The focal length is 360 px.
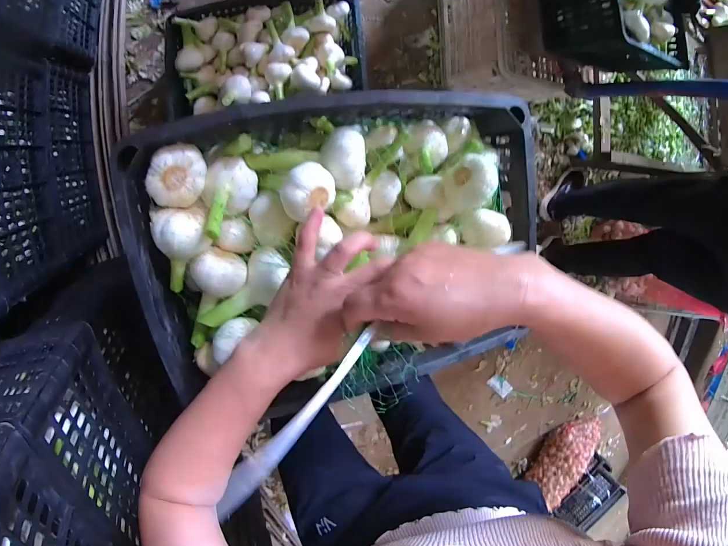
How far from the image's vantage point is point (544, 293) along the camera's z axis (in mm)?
206

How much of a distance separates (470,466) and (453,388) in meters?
0.95

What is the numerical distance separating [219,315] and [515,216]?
1.175ft

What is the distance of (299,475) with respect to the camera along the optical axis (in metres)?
0.47

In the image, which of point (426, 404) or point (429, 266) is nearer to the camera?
point (429, 266)

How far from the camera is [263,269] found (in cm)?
33.5

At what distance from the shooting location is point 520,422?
1651 mm

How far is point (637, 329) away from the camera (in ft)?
0.69

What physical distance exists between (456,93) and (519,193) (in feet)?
0.47

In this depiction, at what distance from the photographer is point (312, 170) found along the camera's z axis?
28.6 cm

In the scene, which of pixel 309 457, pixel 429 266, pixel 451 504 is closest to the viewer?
pixel 429 266

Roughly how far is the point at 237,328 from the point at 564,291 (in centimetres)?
27.7

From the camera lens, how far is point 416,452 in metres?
0.54

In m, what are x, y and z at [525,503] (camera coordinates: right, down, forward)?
(0.212, 0.320, 0.379)

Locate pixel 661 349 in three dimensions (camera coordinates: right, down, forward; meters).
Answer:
(0.236, 0.064, 0.209)

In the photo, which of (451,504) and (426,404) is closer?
(451,504)

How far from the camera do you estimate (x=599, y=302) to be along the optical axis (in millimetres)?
219

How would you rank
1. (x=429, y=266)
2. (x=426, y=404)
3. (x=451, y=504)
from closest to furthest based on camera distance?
(x=429, y=266) < (x=451, y=504) < (x=426, y=404)

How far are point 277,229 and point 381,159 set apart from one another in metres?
0.12

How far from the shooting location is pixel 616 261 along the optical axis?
4.066ft

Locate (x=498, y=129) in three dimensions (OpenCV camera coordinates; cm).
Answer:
(16.5, -18.1, 40.0)

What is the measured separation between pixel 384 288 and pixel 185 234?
7.08 inches
